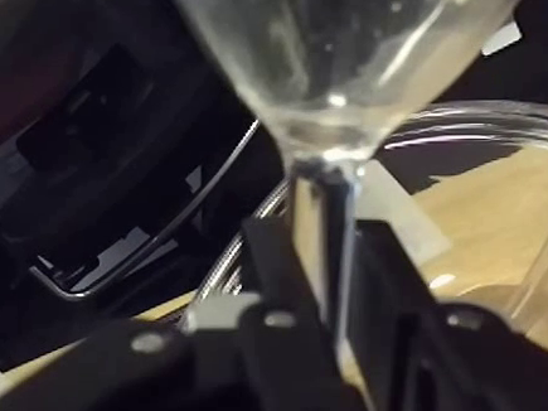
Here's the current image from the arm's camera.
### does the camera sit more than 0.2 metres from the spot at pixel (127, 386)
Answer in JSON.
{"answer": false}

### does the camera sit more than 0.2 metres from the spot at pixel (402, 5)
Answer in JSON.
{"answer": false}

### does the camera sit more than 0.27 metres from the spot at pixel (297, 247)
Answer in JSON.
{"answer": false}

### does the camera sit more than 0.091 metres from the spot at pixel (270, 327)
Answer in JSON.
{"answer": true}

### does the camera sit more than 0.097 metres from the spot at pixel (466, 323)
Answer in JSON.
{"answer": true}

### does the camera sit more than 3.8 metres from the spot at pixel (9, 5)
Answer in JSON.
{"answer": false}

